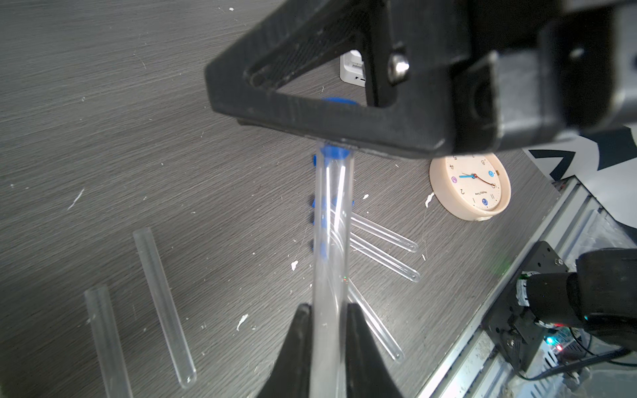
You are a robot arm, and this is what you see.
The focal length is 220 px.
Input: What is the Euclidean distance from the gripper fingertips to the test tube seen at (x=96, y=296)?
Output: 25.0 centimetres
